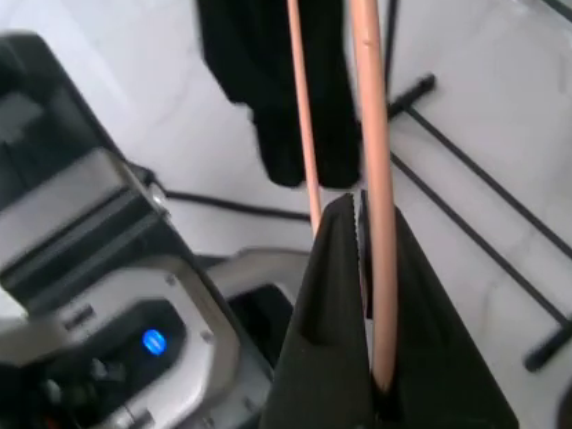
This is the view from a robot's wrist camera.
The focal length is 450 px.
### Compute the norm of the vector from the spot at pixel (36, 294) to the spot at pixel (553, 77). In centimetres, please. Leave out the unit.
140

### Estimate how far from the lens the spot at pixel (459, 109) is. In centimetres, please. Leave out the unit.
126

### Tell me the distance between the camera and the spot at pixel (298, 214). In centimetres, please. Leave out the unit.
119

